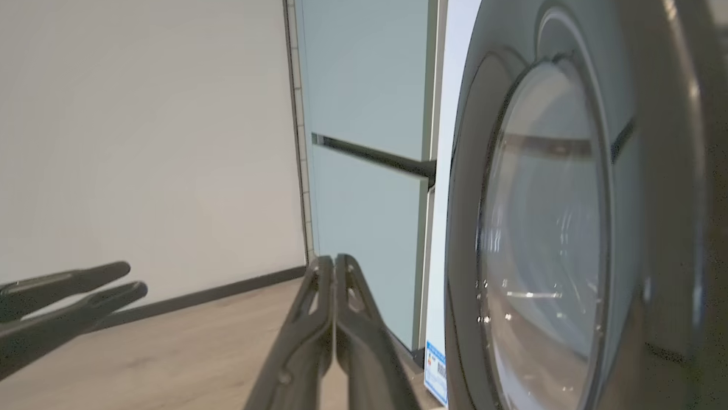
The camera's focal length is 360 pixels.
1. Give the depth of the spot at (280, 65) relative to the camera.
Approximately 110.5 centimeters.
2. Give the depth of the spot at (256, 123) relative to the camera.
Approximately 111.5 centimeters.
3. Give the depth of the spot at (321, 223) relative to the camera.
Approximately 111.8 centimeters.
